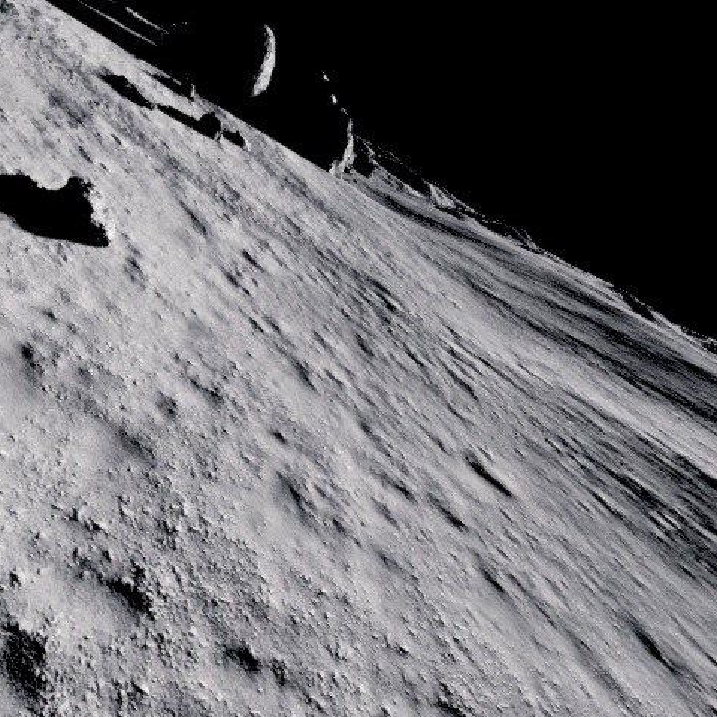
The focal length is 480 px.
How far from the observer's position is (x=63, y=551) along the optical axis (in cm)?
443

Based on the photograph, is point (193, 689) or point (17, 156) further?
point (17, 156)

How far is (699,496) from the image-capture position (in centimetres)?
2140

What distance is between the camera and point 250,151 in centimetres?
3427

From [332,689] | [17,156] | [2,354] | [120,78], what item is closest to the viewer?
[332,689]

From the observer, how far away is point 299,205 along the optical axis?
30573 millimetres

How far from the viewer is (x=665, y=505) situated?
59.4 ft

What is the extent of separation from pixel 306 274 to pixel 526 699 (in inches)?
592

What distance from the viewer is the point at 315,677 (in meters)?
4.95

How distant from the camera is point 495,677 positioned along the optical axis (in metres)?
6.52

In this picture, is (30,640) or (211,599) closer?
(30,640)

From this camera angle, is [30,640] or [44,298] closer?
[30,640]

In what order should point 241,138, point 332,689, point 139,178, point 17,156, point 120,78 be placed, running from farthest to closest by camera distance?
1. point 241,138
2. point 120,78
3. point 139,178
4. point 17,156
5. point 332,689

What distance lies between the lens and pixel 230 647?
15.3ft

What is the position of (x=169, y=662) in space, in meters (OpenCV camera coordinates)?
(-1.80, 2.89, 4.17)

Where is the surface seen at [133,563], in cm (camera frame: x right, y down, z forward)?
(-241, 220, 477)

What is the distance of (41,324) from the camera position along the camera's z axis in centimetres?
694

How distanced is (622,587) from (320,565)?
852cm

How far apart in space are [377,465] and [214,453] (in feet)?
12.3

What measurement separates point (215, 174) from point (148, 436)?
63.3 feet

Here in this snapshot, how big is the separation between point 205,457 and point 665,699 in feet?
30.0

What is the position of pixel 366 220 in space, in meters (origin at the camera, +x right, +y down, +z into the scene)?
(0.53, -11.43, 41.73)

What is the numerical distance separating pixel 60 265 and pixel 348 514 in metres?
6.84
